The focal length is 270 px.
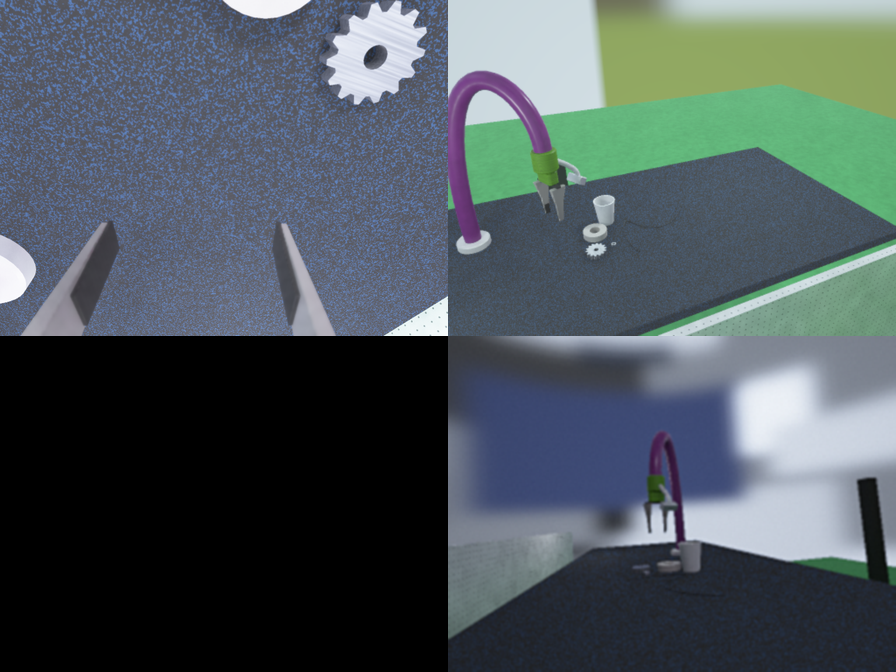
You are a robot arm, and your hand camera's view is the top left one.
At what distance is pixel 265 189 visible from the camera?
0.751ft

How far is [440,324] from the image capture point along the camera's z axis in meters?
0.43

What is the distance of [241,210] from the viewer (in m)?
0.24

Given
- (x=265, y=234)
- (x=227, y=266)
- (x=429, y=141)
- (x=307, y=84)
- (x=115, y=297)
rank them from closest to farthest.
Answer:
(x=307, y=84)
(x=429, y=141)
(x=265, y=234)
(x=227, y=266)
(x=115, y=297)

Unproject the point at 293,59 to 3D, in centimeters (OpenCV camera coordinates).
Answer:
(4.4, -7.0, 17.3)

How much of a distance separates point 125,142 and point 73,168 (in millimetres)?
51

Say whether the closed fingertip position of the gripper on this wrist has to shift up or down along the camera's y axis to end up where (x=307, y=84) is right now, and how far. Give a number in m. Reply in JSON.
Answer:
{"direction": "up", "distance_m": 0.083}

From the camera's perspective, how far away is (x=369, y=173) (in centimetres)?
22.3

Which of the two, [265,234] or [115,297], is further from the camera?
[115,297]

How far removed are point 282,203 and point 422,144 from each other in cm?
11.8

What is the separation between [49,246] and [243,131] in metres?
0.22

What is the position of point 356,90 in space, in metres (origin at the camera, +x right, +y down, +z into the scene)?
(0.085, -0.049, 0.171)

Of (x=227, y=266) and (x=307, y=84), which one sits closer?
(x=307, y=84)

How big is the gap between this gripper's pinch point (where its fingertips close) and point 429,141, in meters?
0.21

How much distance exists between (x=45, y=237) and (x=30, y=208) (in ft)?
0.12

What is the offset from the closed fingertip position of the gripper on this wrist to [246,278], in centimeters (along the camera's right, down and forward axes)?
(3.6, 9.5, 19.1)

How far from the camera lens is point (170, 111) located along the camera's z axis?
18.9cm

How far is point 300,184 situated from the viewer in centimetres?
22.7

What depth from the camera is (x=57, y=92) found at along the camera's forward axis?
180 millimetres

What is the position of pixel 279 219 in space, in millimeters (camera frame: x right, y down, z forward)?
(51, 47, 248)

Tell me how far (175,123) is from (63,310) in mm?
143

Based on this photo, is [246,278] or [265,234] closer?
[265,234]

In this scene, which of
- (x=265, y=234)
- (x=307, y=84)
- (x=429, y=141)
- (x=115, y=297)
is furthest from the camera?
(x=115, y=297)

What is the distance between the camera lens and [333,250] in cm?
27.3

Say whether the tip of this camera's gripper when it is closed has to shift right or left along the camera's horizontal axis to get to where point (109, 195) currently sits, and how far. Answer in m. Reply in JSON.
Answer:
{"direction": "left", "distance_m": 0.087}

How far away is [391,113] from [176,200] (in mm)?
180

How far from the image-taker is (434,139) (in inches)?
8.17
